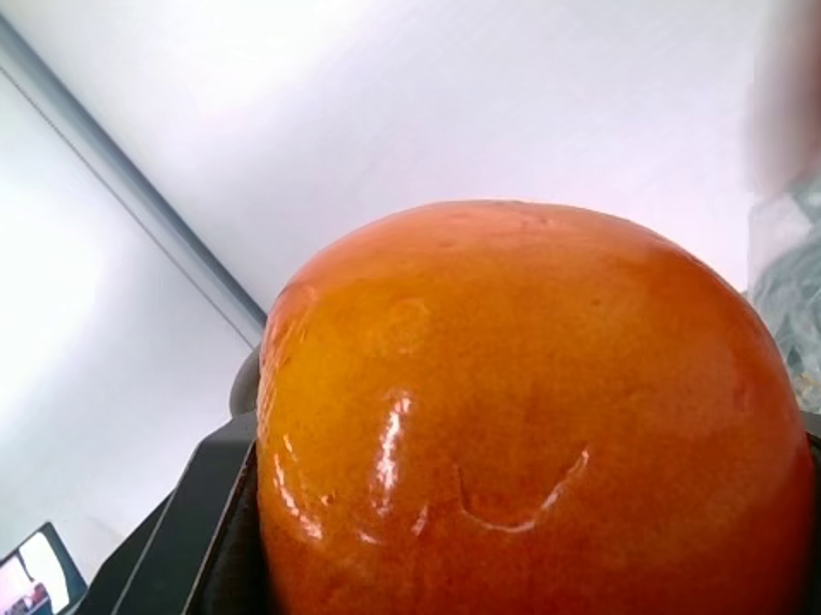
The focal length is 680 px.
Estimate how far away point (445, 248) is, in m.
0.07
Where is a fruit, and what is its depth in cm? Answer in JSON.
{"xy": [528, 490], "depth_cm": 5.9}
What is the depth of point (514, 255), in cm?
7.0
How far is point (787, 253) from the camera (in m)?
0.41
